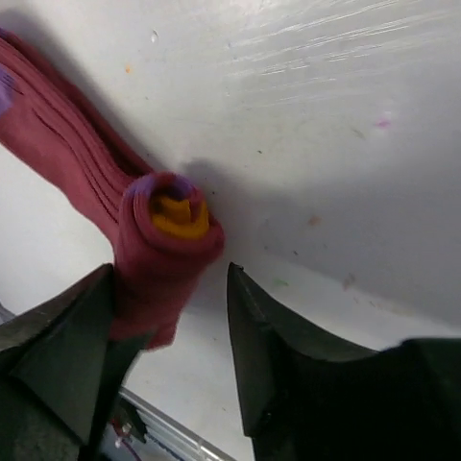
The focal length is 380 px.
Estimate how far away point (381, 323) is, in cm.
13.8
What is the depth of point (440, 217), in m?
0.104
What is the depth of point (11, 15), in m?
0.182
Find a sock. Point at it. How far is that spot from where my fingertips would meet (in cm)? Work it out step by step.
Where the fingertips would meet: pixel (169, 275), depth ≈ 14.9 cm
Sock: pixel (149, 211), depth ≈ 13.7 cm
Ahead = object depth − fingertip depth = 13.7 − 14.9 = -1.2 cm
Right of the fingertips ≈ -0.7 cm
Down from the fingertips ≈ -2.5 cm
Straight-line distance = √(ahead² + right² + down²) = √((-1.2)² + (-0.7)² + (-2.5)²) = 2.9 cm
